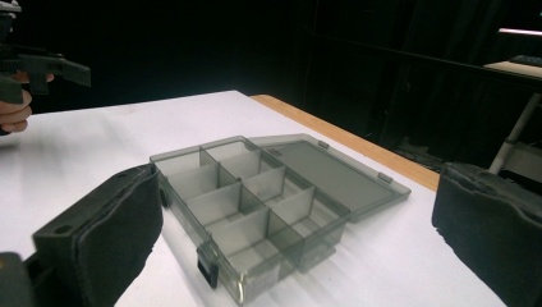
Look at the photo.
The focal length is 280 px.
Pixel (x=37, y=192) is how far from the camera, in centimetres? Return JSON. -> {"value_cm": 31.1}
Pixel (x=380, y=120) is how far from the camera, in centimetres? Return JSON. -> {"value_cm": 161.6}
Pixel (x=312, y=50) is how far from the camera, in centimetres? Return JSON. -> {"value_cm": 150.7}
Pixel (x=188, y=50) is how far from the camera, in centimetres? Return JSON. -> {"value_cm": 95.7}
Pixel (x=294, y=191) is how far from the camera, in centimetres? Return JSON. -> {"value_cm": 33.1}
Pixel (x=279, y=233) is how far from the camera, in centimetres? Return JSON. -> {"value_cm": 25.6}
